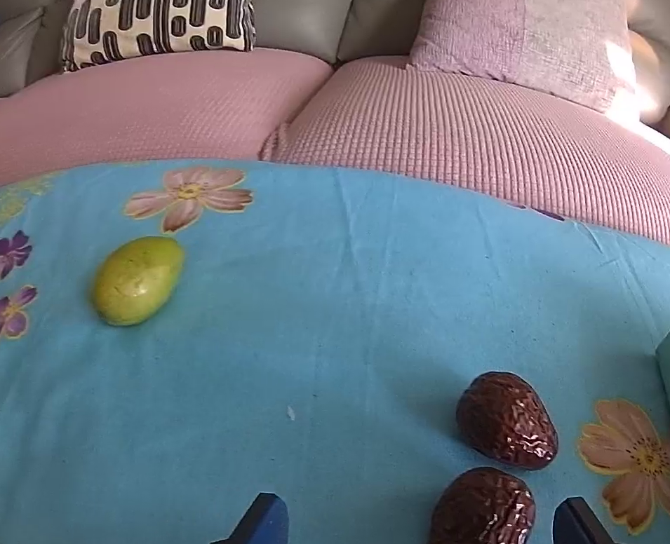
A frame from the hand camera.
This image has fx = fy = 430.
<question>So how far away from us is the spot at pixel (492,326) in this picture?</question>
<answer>approx. 207 millimeters</answer>
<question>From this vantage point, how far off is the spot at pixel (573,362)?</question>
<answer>approx. 194 millimeters</answer>
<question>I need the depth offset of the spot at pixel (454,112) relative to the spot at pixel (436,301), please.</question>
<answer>approx. 234 millimeters</answer>
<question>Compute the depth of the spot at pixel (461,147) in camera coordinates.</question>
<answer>approx. 384 millimeters</answer>
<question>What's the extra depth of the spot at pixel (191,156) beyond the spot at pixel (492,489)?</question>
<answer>approx. 272 millimeters</answer>
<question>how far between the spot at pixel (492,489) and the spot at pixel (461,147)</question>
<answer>approx. 333 millimeters</answer>
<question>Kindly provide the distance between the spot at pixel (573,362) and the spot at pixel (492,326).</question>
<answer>approx. 48 millimeters</answer>
